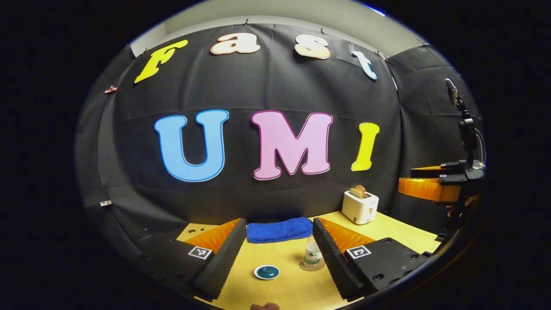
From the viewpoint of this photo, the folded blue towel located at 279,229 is 57.6 centimetres away.
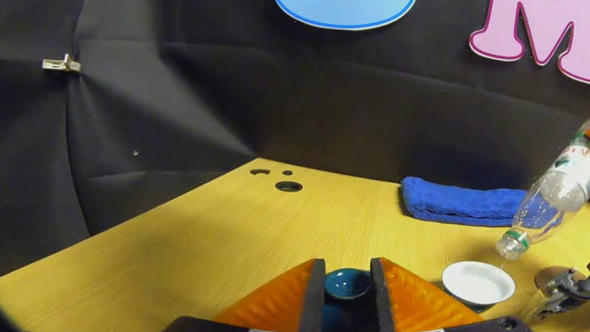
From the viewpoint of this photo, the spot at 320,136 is 59.1 centimetres away.
